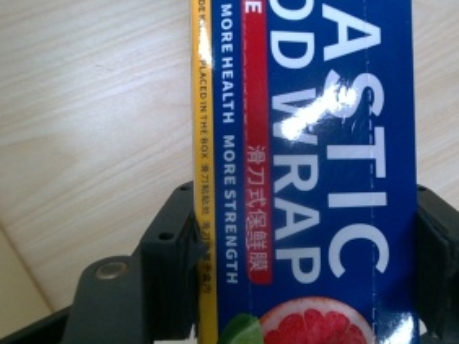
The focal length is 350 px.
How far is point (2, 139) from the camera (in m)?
0.204
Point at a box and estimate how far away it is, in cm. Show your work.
Location: (310, 167)
Edge pixels: (196, 183), (414, 179)
Span in the image = √((414 − 196)² + (183 − 179)²) = 218 px
Actual span ≈ 5.3 cm
Depth = focal length × actual span ÷ span in the image = 350 × 5.3 ÷ 218 = 8.5 cm
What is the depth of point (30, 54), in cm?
20.1
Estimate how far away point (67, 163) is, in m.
0.214
